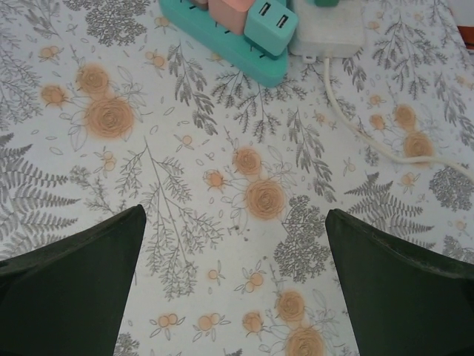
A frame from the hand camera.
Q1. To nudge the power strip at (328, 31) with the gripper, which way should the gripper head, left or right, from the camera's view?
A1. Right

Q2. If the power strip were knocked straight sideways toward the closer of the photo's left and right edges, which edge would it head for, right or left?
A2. Right

